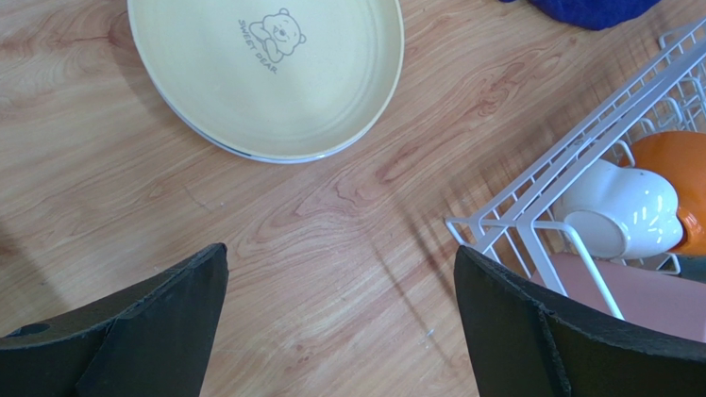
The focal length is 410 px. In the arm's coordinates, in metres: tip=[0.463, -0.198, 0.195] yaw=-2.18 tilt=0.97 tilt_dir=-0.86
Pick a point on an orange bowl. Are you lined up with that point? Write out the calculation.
Orange bowl: at (693, 157)
Where the gripper would land, going straight down: (261, 240)
Gap right in the image ≈ 0.312 m
Gap up in the image ≈ 0.069 m
Image right, in the arm's axes = (cos(yaw), sin(yaw)) = (cos(-2.18), sin(-2.18)) = (-0.572, -0.820)
Image up, in the arm's axes = (-sin(yaw), cos(yaw)) = (0.820, -0.572)
Move = gap right × image right + gap up × image up = 0.312 × (-0.572, -0.820) + 0.069 × (0.820, -0.572) = (-0.122, -0.295) m
New position = tip + move = (0.463, -0.198) + (-0.122, -0.295) = (0.341, -0.493) m
Distance to move = √((-0.122)² + (-0.295)²) = 0.319 m
Lined up (within 0.02 m)? 0.319 ≥ 0.02, so no
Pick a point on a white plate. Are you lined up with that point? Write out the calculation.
White plate: at (271, 51)
Where the gripper would land, going straight down: (261, 240)
Gap right in the image ≈ 0.001 m
Gap up in the image ≈ 0.145 m
Image right, in the arm's axes = (cos(yaw), sin(yaw)) = (cos(-2.18), sin(-2.18)) = (-0.572, -0.820)
Image up, in the arm's axes = (-sin(yaw), cos(yaw)) = (0.820, -0.572)
Move = gap right × image right + gap up × image up = 0.001 × (-0.572, -0.820) + 0.145 × (0.820, -0.572) = (0.118, -0.084) m
New position = tip + move = (0.463, -0.198) + (0.118, -0.084) = (0.581, -0.282) m
Distance to move = √(0.118² + (-0.084)²) = 0.145 m
Lined up (within 0.02 m)? 0.145 ≥ 0.02, so no
